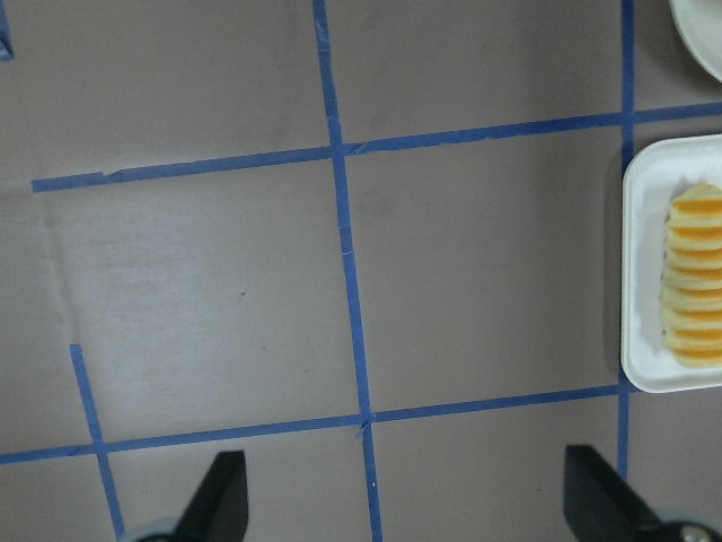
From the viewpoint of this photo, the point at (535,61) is 41.3 cm away.
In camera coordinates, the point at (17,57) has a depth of 40.1 cm.
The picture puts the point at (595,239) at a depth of 45.0 cm.
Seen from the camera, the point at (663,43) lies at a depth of 41.3 cm.
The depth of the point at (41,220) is 42.9 cm.
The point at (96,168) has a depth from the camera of 42.1 cm.
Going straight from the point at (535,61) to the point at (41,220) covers 42.0 cm.
